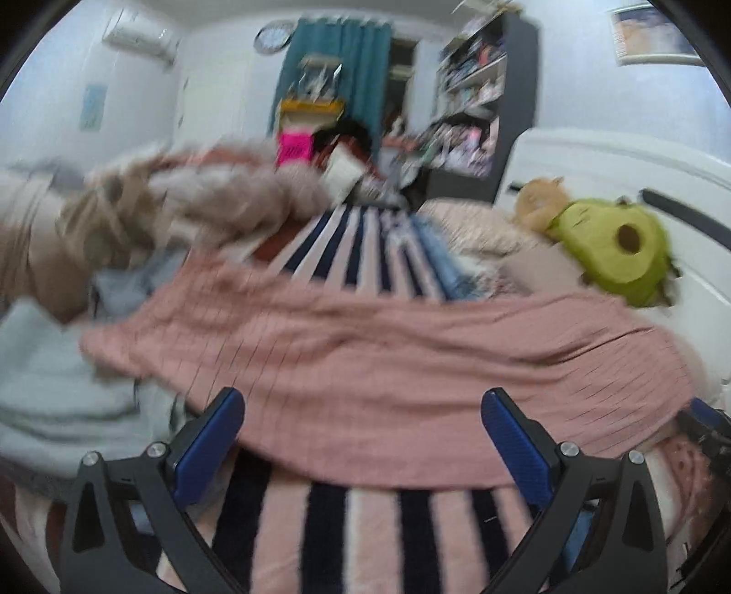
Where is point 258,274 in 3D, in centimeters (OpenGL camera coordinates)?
(-17.3, 5.5, -43.6)

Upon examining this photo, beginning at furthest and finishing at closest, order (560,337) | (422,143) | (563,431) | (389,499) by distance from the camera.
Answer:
(422,143) → (560,337) → (563,431) → (389,499)

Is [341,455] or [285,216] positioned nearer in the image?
[341,455]

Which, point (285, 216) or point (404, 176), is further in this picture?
point (404, 176)

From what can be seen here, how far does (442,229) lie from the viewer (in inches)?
41.12

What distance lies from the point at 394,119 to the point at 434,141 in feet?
2.19

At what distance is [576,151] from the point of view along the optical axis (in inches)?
29.43

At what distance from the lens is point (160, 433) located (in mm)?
140

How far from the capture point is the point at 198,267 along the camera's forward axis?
1.241ft

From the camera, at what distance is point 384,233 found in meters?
0.94

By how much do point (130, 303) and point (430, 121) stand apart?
10.124 ft

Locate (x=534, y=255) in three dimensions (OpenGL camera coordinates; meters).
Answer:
(0.467, 0.142, -0.656)

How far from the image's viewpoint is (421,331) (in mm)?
404

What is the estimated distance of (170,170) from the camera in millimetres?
527

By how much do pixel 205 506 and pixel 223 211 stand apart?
64.5cm

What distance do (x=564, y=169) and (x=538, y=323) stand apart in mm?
875

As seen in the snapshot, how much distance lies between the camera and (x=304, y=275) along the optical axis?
22.47 inches

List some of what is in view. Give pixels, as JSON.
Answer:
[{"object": "green plush toy", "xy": [617, 247]}]
